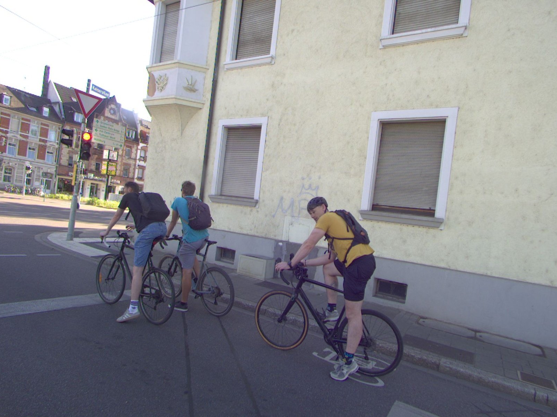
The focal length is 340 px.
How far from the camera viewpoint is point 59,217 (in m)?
17.4

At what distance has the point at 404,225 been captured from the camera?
6404mm

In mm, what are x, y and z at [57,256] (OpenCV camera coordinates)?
(-5006, 1059, 7774)

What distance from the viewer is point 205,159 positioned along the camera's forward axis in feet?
29.3

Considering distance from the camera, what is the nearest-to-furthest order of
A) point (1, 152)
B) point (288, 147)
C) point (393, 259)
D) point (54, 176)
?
point (393, 259), point (288, 147), point (1, 152), point (54, 176)

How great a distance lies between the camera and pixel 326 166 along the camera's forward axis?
7298mm

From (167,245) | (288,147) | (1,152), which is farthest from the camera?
(1,152)

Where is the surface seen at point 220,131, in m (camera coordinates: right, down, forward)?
(-1.50, -1.90, 8.91)

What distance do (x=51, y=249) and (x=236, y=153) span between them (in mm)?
5213

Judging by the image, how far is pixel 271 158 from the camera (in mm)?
8054

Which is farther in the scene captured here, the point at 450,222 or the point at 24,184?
the point at 24,184

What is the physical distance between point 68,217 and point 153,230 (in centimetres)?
1691

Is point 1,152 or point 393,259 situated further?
point 1,152

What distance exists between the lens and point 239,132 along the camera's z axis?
8.85 m

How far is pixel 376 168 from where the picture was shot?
271 inches

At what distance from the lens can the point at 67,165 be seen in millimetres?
55997

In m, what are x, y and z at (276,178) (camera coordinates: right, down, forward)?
(-0.03, -0.66, 7.95)

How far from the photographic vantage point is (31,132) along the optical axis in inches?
2028

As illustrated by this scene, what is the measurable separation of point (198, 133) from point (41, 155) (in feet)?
182

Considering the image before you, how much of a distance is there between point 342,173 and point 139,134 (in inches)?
2672

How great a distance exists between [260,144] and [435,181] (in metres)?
3.95

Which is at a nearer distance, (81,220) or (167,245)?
(167,245)

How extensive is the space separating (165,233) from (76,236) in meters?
8.27
